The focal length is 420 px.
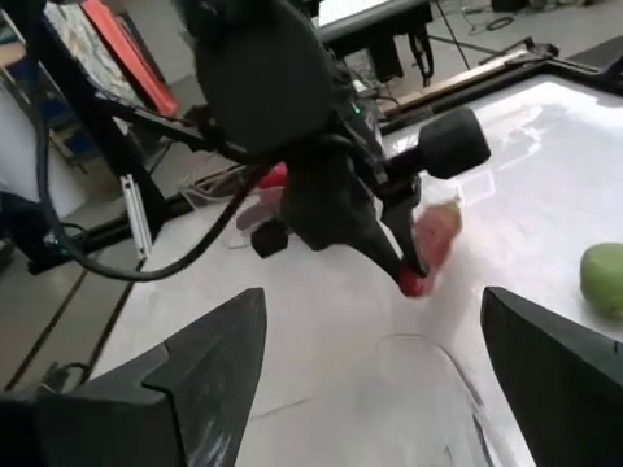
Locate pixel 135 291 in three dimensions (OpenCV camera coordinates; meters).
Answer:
(-0.249, 0.082, 0.611)

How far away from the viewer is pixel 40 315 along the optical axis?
2.859 meters

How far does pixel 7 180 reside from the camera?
12.770ft

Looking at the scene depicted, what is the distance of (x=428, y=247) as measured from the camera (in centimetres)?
31.1

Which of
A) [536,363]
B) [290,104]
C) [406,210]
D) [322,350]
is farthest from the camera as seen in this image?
[322,350]

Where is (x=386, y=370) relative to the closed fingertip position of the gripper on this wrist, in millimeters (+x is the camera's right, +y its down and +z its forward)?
(43, 90, 224)

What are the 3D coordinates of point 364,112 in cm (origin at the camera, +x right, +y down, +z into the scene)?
(3.4, -7.7, 26.8)

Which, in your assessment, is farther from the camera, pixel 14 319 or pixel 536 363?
pixel 14 319

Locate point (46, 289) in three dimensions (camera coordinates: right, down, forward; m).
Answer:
(-1.931, 0.413, 3.163)

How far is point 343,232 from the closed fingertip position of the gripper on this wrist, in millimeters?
147

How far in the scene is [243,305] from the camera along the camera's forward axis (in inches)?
3.67

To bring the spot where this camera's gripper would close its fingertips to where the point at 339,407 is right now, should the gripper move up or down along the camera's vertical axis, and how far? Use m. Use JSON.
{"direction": "down", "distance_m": 0.114}

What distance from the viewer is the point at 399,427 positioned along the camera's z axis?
0.289 meters

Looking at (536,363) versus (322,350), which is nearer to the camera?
(536,363)

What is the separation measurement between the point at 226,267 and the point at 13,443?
1.750 ft

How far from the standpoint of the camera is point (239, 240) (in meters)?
0.603

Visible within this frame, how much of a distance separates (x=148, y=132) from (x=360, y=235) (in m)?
0.629

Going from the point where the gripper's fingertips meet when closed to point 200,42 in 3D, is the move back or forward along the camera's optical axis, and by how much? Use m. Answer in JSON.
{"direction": "forward", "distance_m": 0.079}

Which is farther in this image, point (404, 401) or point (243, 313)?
point (404, 401)

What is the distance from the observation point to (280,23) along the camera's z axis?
0.603ft

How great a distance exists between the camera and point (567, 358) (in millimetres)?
70

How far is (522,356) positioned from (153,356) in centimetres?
7.1

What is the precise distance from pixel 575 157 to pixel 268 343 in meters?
0.400

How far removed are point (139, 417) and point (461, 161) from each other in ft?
0.828

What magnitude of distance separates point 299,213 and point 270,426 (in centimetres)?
18.3

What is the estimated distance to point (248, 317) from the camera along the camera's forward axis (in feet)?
0.294

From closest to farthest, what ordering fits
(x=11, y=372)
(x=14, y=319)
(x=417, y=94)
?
(x=417, y=94) < (x=11, y=372) < (x=14, y=319)
